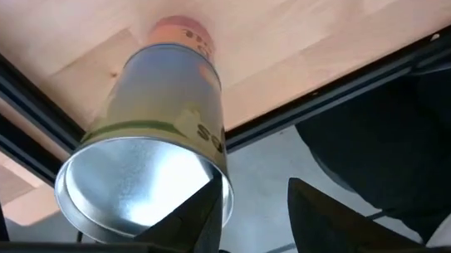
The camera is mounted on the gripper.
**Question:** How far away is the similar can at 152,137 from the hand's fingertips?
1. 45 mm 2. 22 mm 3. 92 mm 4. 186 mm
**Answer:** 1

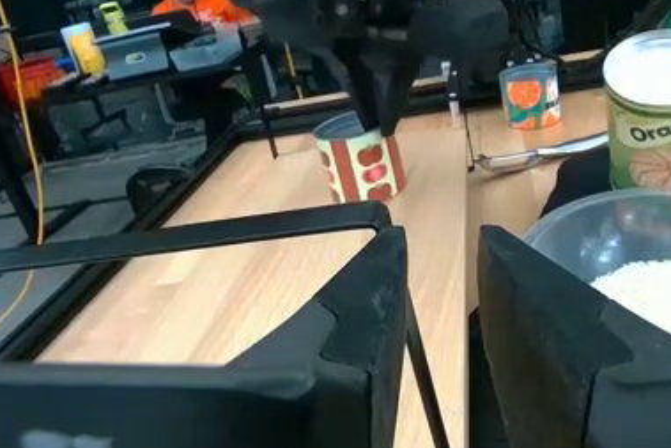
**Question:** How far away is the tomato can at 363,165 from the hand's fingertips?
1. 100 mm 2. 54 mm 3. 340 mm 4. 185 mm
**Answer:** 3

